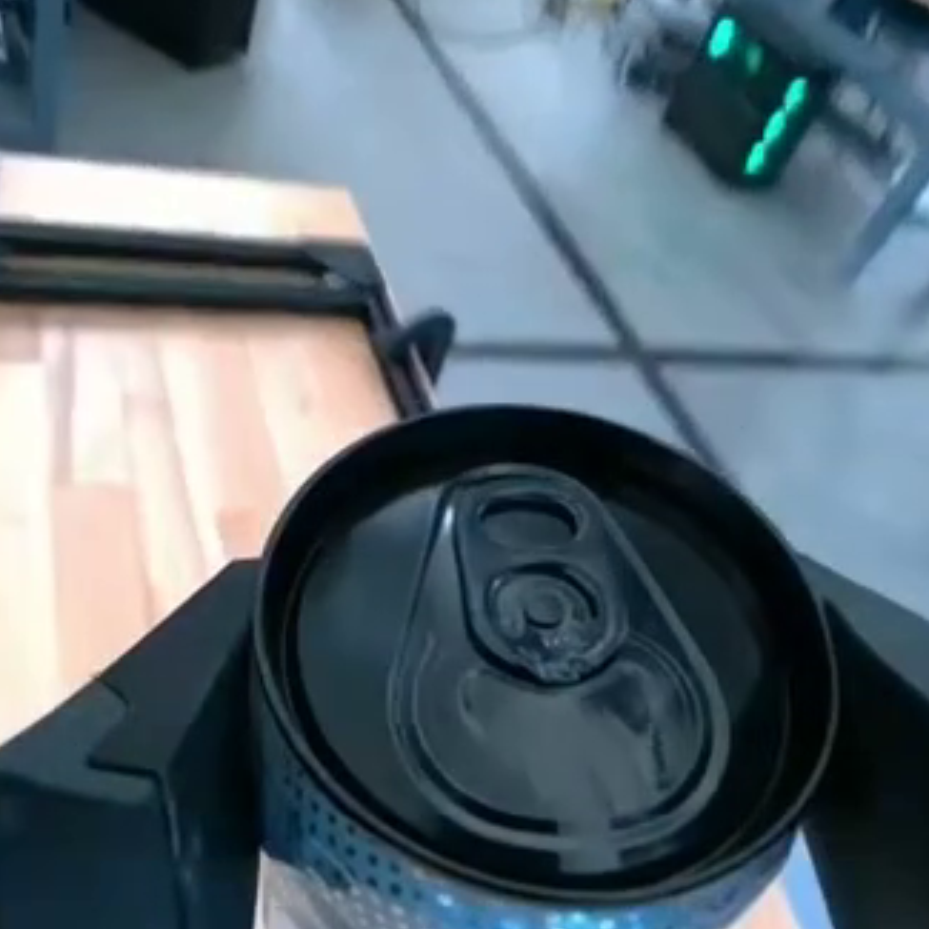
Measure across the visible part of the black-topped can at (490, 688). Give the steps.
Actual span: about 5.4 cm
Edges: (259, 691), (836, 686)
Span in the image = sqrt((836 - 259)^2 + (691 - 686)^2) = 577 px
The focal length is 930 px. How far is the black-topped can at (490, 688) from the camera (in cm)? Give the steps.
Depth = focal length * actual span / span in the image = 930 * 5.4 / 577 = 8.7 cm
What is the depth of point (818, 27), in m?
3.069
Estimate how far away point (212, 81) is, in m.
2.759
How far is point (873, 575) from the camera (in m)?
2.193
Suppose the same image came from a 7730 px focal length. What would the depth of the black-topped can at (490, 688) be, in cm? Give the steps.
Depth = focal length * actual span / span in the image = 7730 * 5.4 / 577 = 72.3 cm
